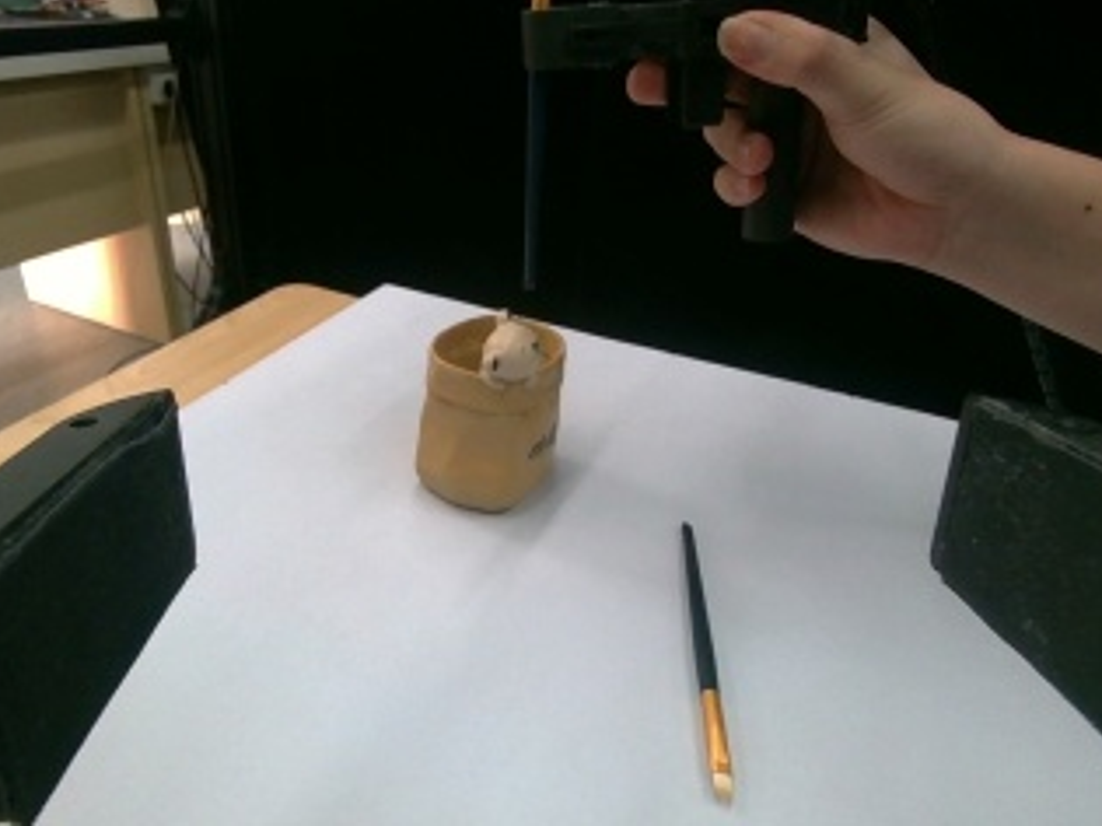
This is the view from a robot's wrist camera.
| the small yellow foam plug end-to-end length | Not visible. |
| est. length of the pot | 102 mm. |
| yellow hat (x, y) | Not visible. |
